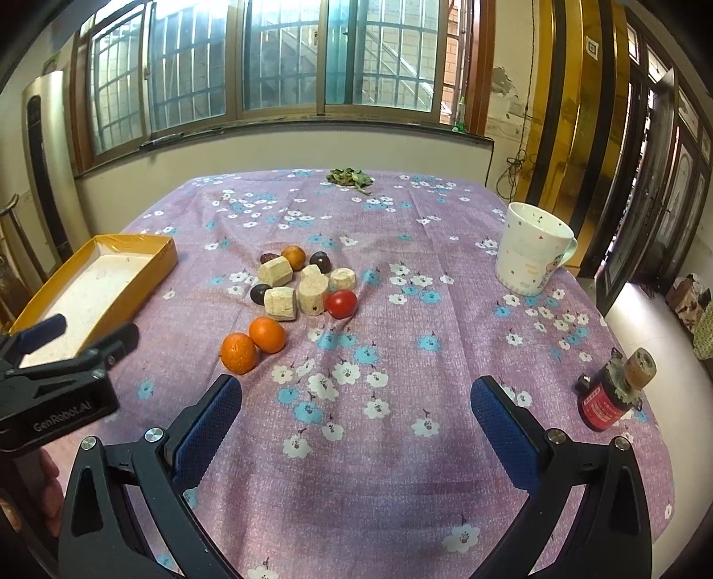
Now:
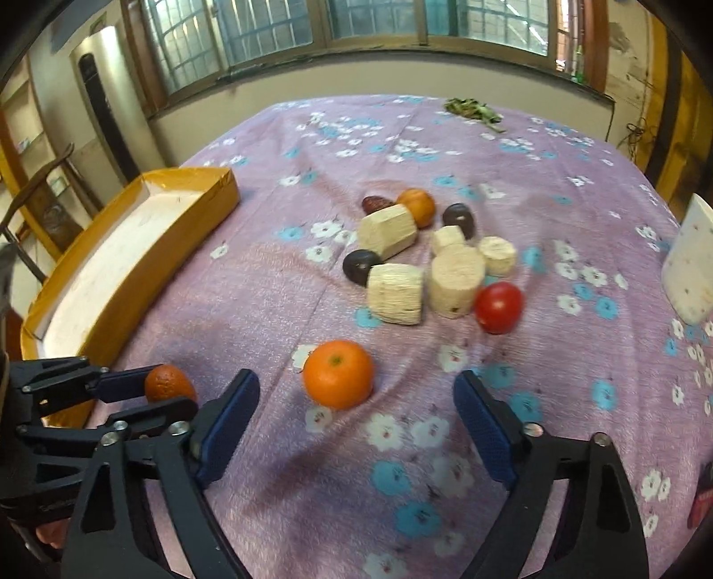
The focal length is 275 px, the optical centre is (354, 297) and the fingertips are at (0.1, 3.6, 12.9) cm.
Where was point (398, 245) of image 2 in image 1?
[281, 280]
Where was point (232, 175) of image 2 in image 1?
[173, 242]
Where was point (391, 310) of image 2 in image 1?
[277, 311]
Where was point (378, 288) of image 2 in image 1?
[269, 299]
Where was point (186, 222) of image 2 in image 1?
[144, 275]
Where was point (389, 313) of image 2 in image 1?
[276, 313]
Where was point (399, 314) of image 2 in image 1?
[282, 312]
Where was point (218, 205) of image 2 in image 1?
[164, 264]
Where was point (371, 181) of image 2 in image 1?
[266, 244]
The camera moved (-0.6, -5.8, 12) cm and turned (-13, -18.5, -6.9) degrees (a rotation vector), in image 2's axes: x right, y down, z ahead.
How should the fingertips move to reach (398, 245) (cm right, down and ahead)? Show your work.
Match in image 1: (281, 280)
Lens distortion: small
Without the rotation = (281, 280) rotated by (13, 18.5, 6.9) degrees = (377, 213)
Disparity in y = 213 − 245 = -32 px
Pixels from centre = 213 − 297 = -84 px
Depth = (focal length × move down − pixels from centre × move ahead) ÷ disparity = (275 × (-5.8) − (-84) × 12) ÷ (-32) = (-1595 − (-1008)) ÷ (-32) = -587 ÷ (-32) = 18.3 cm
Right of the camera = (x − centre x) × depth ÷ focal length = (398 − 354) × 18.3 ÷ 275 = 2.9 cm
Down from the camera = (y − centre y) × depth ÷ focal length = (245 − 297) × 18.3 ÷ 275 = -3.5 cm
From the fingertips = (right, down, depth) − fingertips = (2.9, -3.5, 18.3) − (0.1, 3.6, 12.9) = (2.8, -7.1, 5.4) cm
Between the fingers? no
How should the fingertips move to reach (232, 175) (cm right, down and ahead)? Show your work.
Match in image 1: (173, 242)
Lens distortion: too large to triangulate
Depth by eye ≈ 24.9 cm
Right of the camera ≈ -12.8 cm
Down from the camera ≈ -12.8 cm
From the fingertips = (right, down, depth) − fingertips = (-12.8, -12.8, 24.9) − (0.1, 3.6, 12.9) = (-12.9, -16.4, 12.0) cm
Between the fingers? no
